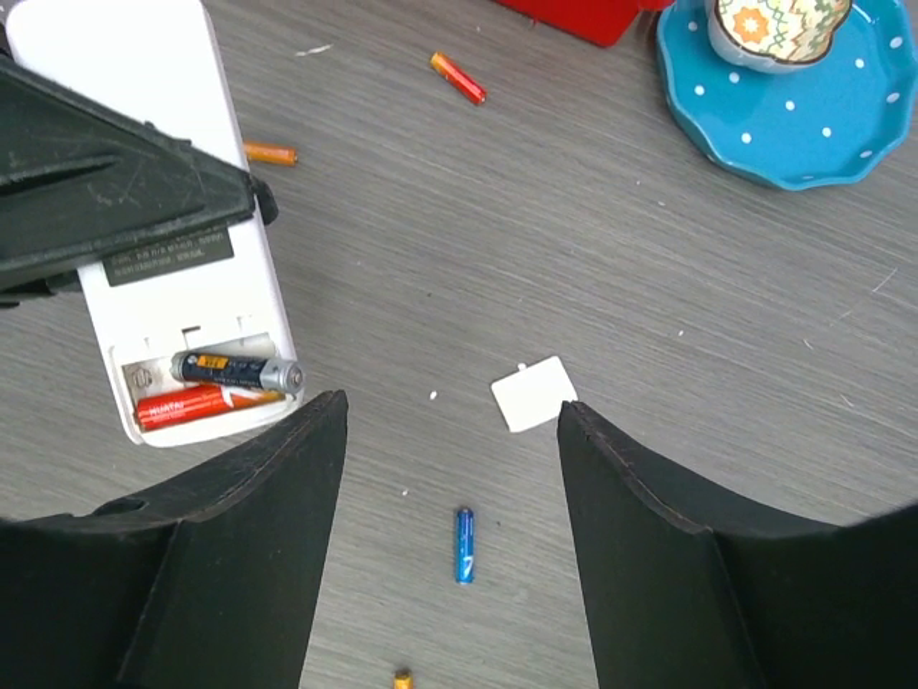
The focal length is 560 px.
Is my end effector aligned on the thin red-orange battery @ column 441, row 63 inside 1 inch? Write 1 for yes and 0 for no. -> 0
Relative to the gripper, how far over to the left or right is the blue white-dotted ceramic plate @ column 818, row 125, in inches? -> 10.1 inches to the right
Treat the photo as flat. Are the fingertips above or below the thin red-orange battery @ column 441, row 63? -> below
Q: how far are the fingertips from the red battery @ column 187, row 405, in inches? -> about 3.3 inches
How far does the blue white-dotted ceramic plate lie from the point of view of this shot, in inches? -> about 15.7 inches
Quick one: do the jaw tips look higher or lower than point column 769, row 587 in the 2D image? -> higher
